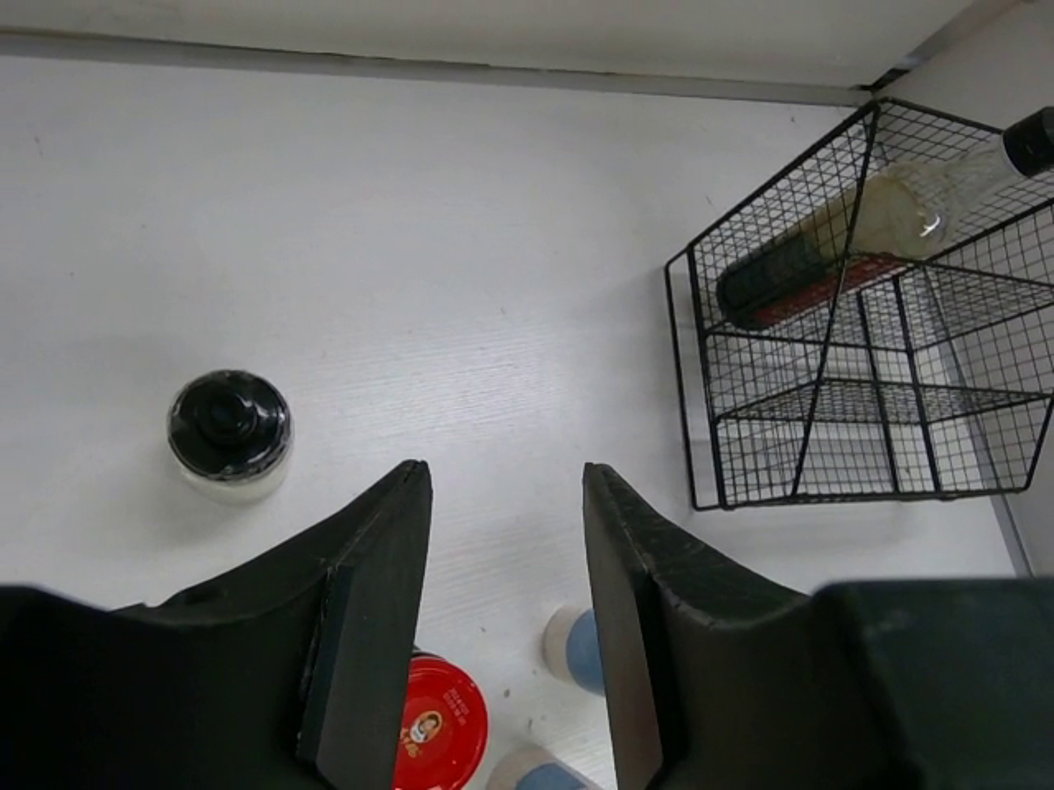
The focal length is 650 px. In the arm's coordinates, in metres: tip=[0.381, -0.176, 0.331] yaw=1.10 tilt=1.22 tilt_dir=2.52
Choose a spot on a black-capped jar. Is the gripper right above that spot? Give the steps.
Black-capped jar: pixel (228, 418)
Going straight down, the gripper lands at: (351, 559)
Offset right in the picture ≈ -0.076 m
Offset up in the picture ≈ 0.057 m
Picture right, in the arm's axes = (cos(yaw), sin(yaw)) = (cos(1.10), sin(1.10)) = (0.454, 0.891)
Picture up, in the arm's axes = (-sin(yaw), cos(yaw)) = (-0.891, 0.454)
Move = offset right × picture right + offset up × picture up = -0.076 × (0.454, 0.891) + 0.057 × (-0.891, 0.454) = (-0.085, -0.042) m
New position = tip + move = (0.381, -0.176) + (-0.085, -0.042) = (0.296, -0.218) m
Distance to move = √((-0.085)² + (-0.042)²) = 0.095 m
Lined up (within 0.02 m)? 0.095 ≥ 0.02, so no
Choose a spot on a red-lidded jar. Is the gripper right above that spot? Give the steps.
Red-lidded jar: pixel (445, 715)
Going straight down, the gripper lands at: (351, 559)
Offset right in the picture ≈ 0.035 m
Offset up in the picture ≈ -0.079 m
Picture right, in the arm's axes = (cos(yaw), sin(yaw)) = (cos(1.10), sin(1.10)) = (0.454, 0.891)
Picture up, in the arm's axes = (-sin(yaw), cos(yaw)) = (-0.891, 0.454)
Move = offset right × picture right + offset up × picture up = 0.035 × (0.454, 0.891) + (-0.079) × (-0.891, 0.454) = (0.086, -0.005) m
New position = tip + move = (0.381, -0.176) + (0.086, -0.005) = (0.467, -0.181) m
Distance to move = √(0.086² + (-0.005)²) = 0.086 m
Lined up (within 0.02 m)? 0.086 ≥ 0.02, so no
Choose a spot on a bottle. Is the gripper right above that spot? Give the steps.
Bottle: pixel (913, 204)
Going straight down, the gripper lands at: (351, 559)
Offset right in the picture ≈ 0.317 m
Offset up in the picture ≈ 0.217 m
Picture right, in the arm's axes = (cos(yaw), sin(yaw)) = (cos(1.10), sin(1.10)) = (0.454, 0.891)
Picture up, in the arm's axes = (-sin(yaw), cos(yaw)) = (-0.891, 0.454)
Move = offset right × picture right + offset up × picture up = 0.317 × (0.454, 0.891) + 0.217 × (-0.891, 0.454) = (-0.049, 0.381) m
New position = tip + move = (0.381, -0.176) + (-0.049, 0.381) = (0.332, 0.205) m
Distance to move = √((-0.049)² + 0.381²) = 0.384 m
Lined up (within 0.02 m)? 0.384 ≥ 0.02, so no
